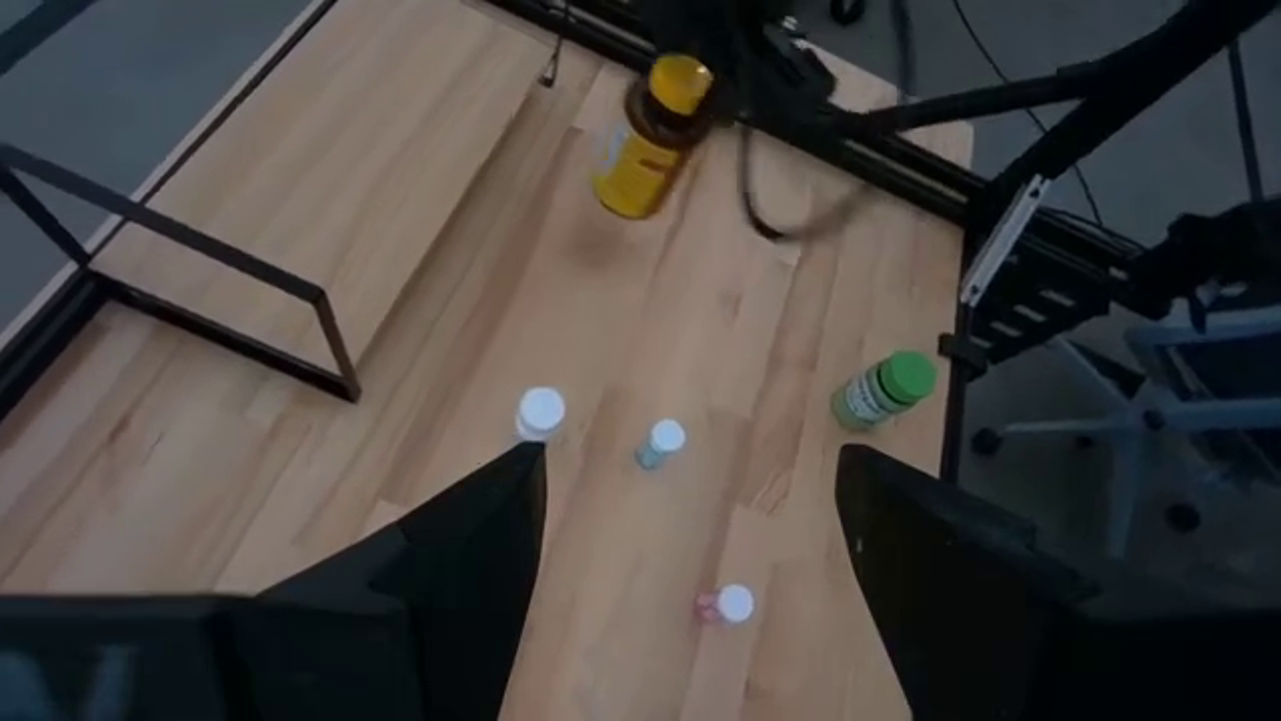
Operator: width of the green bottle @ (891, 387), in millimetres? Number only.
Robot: 47
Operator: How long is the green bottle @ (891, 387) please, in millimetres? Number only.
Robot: 104
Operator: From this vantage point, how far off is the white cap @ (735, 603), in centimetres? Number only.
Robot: 47
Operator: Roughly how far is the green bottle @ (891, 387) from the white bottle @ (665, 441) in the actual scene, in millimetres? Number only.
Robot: 207
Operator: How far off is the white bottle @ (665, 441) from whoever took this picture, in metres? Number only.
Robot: 0.51
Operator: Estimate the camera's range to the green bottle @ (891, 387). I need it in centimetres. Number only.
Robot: 56
